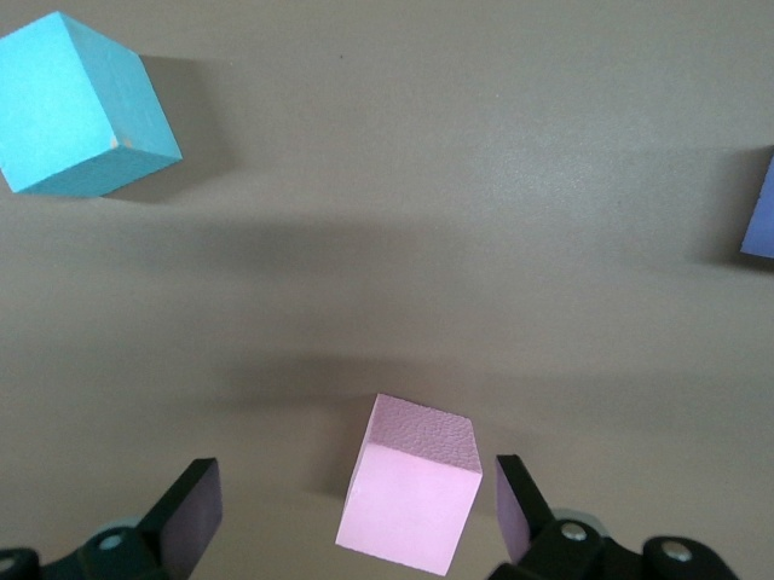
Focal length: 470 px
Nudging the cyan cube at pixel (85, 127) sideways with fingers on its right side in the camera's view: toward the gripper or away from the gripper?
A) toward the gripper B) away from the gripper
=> B
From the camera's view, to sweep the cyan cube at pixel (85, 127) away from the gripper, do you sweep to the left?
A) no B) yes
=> B
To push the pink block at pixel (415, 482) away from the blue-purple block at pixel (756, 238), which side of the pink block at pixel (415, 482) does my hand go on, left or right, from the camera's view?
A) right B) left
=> A
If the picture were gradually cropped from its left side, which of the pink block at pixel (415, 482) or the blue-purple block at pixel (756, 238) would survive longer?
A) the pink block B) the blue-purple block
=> B
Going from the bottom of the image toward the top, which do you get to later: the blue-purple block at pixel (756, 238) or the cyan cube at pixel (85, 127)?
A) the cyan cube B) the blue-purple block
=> A
